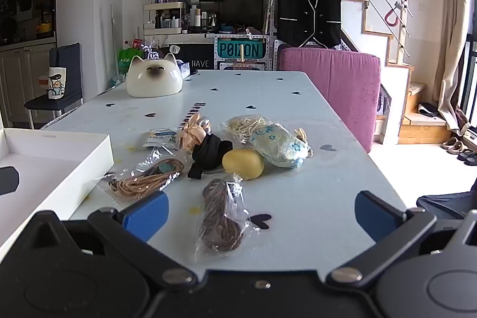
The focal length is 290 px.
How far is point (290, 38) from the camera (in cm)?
200.7
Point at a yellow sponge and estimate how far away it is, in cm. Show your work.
Pixel: (243, 163)
Edges: (225, 154), (263, 171)
Size in pixels = √((263 - 225)² + (171 - 154)²) = 42 px
Physical size ≈ 5.9 cm
Distance from the camera = focal length · physical size / size in pixels = 290 · 5.9 / 42 = 40.7 cm
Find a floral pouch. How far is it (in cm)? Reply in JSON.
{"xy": [280, 146], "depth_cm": 41.3}
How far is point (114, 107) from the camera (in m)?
0.700
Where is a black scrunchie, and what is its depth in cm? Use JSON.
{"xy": [208, 153], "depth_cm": 41.8}
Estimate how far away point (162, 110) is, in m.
0.684
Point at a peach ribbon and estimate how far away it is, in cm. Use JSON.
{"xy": [190, 133], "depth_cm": 47.6}
